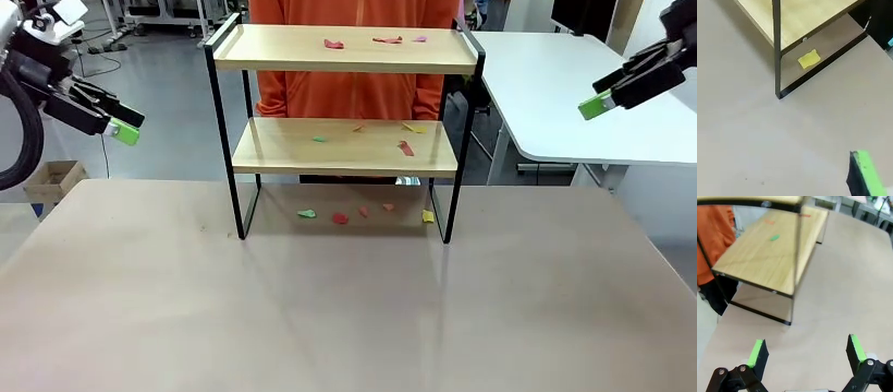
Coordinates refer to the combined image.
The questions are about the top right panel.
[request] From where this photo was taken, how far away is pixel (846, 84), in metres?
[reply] Somewhere near 0.521 metres.
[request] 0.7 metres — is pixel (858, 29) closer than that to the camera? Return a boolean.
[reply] True
